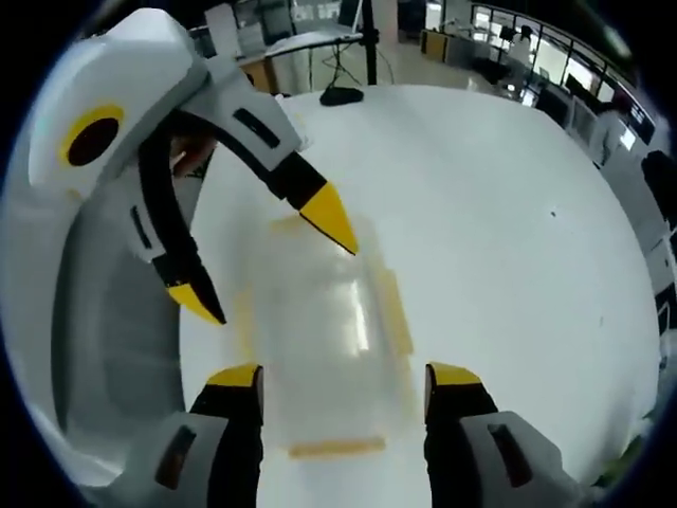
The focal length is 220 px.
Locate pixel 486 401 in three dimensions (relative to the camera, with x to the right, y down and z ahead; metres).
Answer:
(0.056, 0.055, 0.061)

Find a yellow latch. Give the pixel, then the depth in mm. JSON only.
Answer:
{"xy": [336, 448], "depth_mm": 157}

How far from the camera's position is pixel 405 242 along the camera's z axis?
245 mm

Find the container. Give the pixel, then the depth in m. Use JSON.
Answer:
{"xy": [317, 318], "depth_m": 0.216}

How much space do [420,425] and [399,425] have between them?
0.069ft

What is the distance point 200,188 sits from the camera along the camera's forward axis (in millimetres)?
328

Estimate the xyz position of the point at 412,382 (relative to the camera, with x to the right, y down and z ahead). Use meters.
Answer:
(0.066, 0.114, 0.181)

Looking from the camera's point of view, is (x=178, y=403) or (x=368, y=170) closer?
(x=178, y=403)

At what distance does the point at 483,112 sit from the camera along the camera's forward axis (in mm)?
400

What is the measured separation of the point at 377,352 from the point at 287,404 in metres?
0.102

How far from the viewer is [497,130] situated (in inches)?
14.13

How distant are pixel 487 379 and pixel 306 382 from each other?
183mm

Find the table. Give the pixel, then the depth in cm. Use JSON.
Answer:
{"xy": [508, 243], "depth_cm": 23.4}

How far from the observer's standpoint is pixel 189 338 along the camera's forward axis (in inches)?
8.37

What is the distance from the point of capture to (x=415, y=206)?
10.47 inches

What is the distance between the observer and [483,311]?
0.662 feet

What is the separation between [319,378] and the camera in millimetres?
190

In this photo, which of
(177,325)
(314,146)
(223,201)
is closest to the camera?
(177,325)

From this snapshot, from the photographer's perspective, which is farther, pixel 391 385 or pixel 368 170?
pixel 368 170

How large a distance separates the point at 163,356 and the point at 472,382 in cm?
31.7
